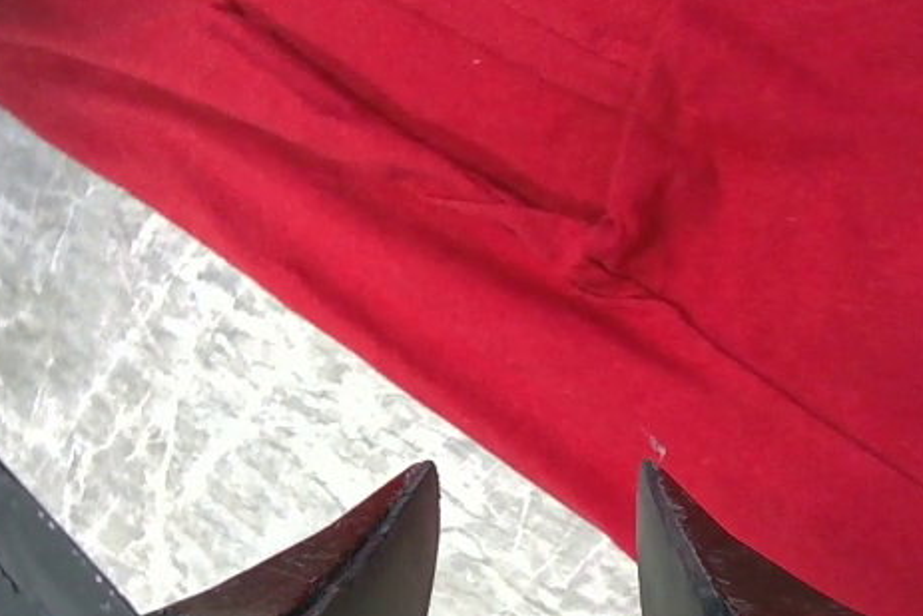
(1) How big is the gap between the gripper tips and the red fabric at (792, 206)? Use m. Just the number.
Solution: 0.114
